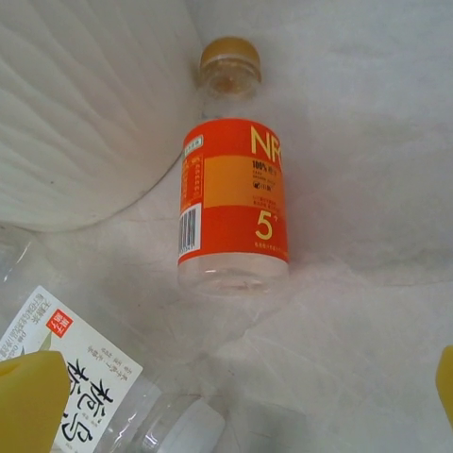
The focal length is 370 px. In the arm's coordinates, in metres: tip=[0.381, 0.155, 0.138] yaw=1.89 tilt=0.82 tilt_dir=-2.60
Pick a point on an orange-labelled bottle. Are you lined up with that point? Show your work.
Orange-labelled bottle: pixel (234, 193)
Spot straight below the gripper: (299, 361)
Offset right in the image ≈ -0.022 m
Offset up in the image ≈ 0.078 m
Image right, in the arm's axes = (cos(yaw), sin(yaw)) = (cos(1.89), sin(1.89)) = (-0.314, 0.949)
Image up, in the arm's axes = (-sin(yaw), cos(yaw)) = (-0.949, -0.314)
Move = offset right · image right + offset up · image up = -0.022 · (-0.314, 0.949) + 0.078 · (-0.949, -0.314) = (-0.067, -0.045) m
New position = tip + move = (0.381, 0.155) + (-0.067, -0.045) = (0.314, 0.110) m
Length of the move = √((-0.067)² + (-0.045)²) = 0.081 m
Lined up (within 0.02 m)? 0.081 ≥ 0.02, so no
